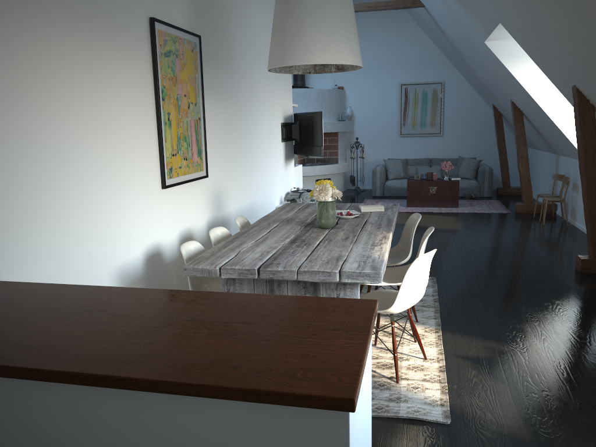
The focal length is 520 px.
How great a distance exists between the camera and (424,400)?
2.93 metres

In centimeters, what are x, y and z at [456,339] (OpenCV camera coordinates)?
(115, 84, 375)

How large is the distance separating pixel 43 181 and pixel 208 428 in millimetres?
1734

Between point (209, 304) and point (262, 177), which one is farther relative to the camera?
point (262, 177)

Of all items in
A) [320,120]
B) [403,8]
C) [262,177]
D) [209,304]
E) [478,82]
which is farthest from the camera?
[478,82]

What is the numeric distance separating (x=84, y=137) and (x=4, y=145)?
0.58 m

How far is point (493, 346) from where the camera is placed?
362 cm

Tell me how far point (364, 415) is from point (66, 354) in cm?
93

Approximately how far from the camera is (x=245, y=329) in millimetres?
1668

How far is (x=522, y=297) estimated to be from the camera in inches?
180

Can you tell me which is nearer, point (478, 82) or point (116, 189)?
point (116, 189)

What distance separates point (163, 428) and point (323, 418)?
461mm

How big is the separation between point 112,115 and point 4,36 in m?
0.86

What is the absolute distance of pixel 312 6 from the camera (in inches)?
134

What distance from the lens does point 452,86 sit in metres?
11.4

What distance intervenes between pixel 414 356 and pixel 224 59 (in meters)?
3.21

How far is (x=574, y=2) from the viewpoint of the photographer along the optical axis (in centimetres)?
360

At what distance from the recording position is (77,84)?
2.81 metres

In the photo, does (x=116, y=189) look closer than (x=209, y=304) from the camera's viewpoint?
No

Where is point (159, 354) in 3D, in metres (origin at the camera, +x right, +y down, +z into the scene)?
(-0.40, 0.38, 1.50)

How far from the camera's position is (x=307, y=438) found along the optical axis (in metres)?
1.33

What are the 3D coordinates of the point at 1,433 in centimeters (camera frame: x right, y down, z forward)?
(-90, 64, 157)

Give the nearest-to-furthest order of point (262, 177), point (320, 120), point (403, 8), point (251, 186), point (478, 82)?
point (251, 186) < point (262, 177) < point (320, 120) < point (403, 8) < point (478, 82)
